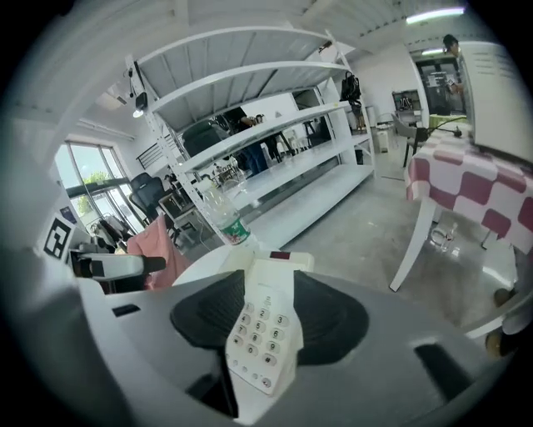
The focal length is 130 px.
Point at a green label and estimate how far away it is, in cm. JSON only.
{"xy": [237, 232], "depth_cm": 29.2}
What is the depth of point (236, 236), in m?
0.294
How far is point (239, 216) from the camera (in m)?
0.297
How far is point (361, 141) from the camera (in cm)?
112.0
